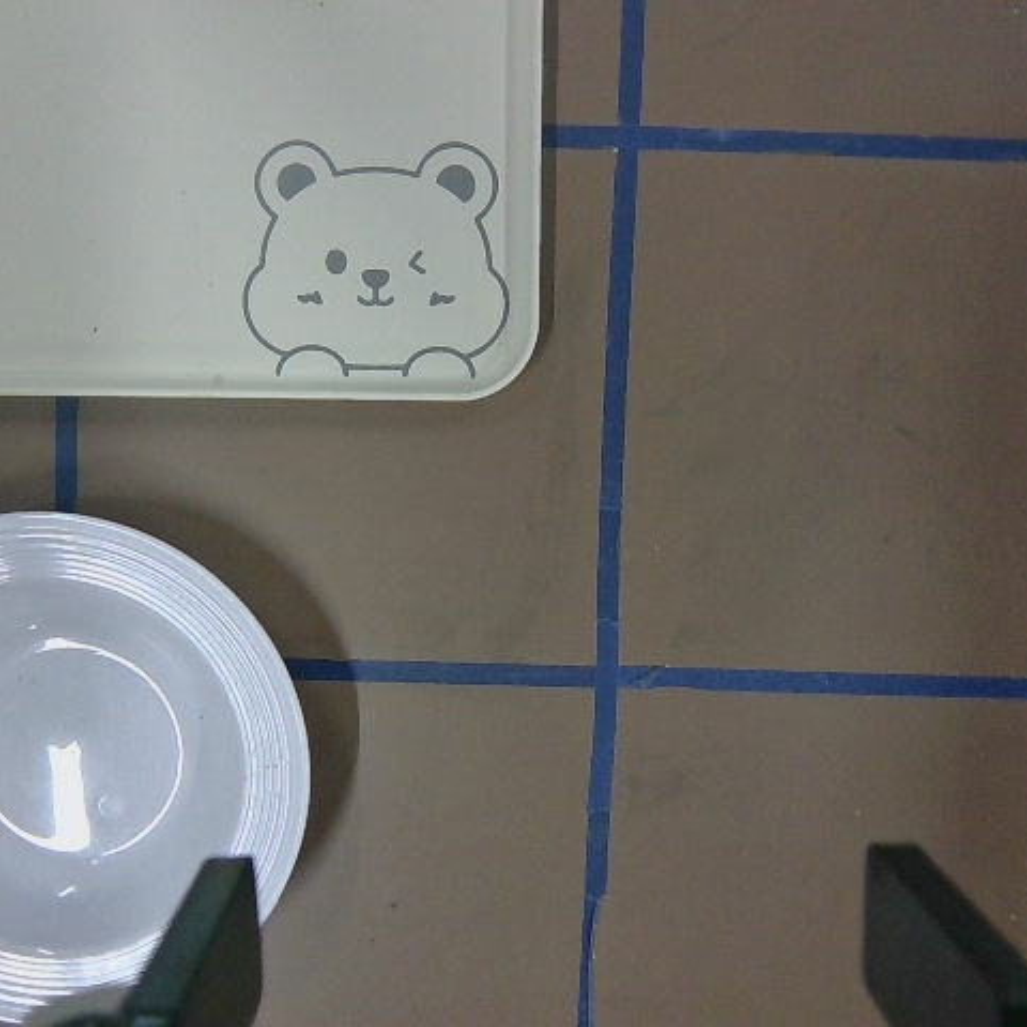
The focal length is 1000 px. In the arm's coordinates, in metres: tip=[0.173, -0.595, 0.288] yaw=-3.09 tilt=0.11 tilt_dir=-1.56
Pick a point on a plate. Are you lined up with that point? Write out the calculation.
Plate: at (46, 717)
Going straight down, the gripper lands at: (508, 637)
Offset right in the image ≈ -0.208 m
Offset up in the image ≈ -0.032 m
Image right, in the arm's axes = (cos(yaw), sin(yaw)) = (cos(-3.09), sin(-3.09)) = (-0.999, -0.052)
Image up, in the arm's axes = (-sin(yaw), cos(yaw)) = (0.052, -0.999)
Move = offset right × image right + offset up × image up = -0.208 × (-0.999, -0.052) + (-0.032) × (0.052, -0.999) = (0.206, 0.043) m
New position = tip + move = (0.173, -0.595) + (0.206, 0.043) = (0.379, -0.552) m
Distance to move = √(0.206² + 0.043²) = 0.210 m
Lined up (within 0.02 m)? 0.210 ≥ 0.02, so no
